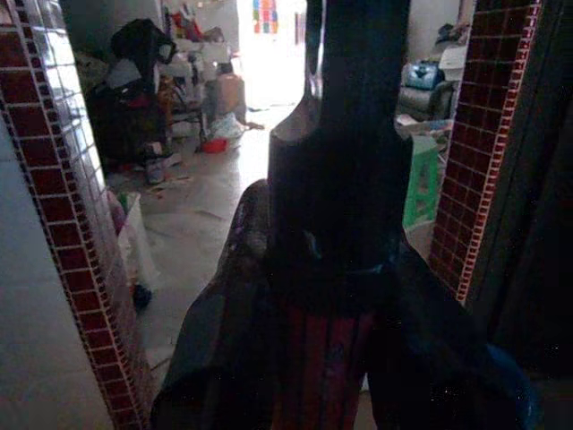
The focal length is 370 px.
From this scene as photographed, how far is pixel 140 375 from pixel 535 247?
1006mm

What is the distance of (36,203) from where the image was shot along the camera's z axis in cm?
60.7

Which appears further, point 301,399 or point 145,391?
point 145,391

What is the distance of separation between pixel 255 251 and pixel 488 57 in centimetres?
93.3

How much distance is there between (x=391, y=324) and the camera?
0.061 m

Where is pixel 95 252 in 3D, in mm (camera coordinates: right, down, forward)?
(-360, 70, 672)

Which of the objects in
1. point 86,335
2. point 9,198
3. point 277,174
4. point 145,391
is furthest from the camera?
point 145,391

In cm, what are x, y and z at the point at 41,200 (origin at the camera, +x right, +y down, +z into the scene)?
(-41.5, -2.3, 60.6)

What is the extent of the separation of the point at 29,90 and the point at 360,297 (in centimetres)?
65.1

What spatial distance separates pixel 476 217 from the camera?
34.72 inches

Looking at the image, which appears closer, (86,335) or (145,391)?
(86,335)

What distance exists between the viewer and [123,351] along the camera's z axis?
77.1 centimetres

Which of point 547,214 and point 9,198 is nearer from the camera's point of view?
point 9,198

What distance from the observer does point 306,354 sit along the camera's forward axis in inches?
2.78

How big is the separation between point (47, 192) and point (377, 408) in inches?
26.94

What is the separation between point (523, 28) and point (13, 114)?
920mm

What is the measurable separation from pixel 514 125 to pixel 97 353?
1008mm

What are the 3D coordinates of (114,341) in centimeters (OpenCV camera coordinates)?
(-36.3, 26.3, 74.8)

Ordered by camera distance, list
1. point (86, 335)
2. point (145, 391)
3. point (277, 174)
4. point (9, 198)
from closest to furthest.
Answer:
point (277, 174) < point (9, 198) < point (86, 335) < point (145, 391)

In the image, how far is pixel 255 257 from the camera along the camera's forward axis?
0.069 meters

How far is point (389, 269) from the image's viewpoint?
0.210ft

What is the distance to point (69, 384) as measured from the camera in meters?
0.778

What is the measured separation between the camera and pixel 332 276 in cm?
6.1
